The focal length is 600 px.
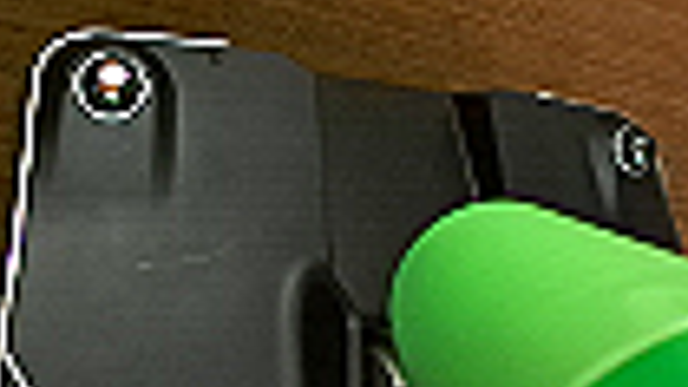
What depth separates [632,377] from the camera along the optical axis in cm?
18.4

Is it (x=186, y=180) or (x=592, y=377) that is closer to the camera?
(x=592, y=377)

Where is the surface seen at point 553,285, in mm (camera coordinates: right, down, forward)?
(47, 20, 136)

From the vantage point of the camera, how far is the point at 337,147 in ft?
1.844

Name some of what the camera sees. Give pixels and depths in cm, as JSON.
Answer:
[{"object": "green cup-like cylinder", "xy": [625, 331], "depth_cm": 11.5}]

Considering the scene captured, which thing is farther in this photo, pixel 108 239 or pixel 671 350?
pixel 108 239

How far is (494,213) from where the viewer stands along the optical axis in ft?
0.620

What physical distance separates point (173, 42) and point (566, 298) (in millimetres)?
421

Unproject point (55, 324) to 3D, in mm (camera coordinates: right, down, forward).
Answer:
(-189, 86, 387)

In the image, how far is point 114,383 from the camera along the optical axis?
391mm

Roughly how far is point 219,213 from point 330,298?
105 millimetres

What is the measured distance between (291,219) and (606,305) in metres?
0.357

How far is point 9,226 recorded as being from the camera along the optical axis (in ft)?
1.437

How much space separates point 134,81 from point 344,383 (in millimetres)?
276

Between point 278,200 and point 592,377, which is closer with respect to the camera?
point 592,377

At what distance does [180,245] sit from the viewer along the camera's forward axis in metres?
0.432

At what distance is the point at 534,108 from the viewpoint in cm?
64.9

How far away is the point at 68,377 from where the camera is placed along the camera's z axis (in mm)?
382
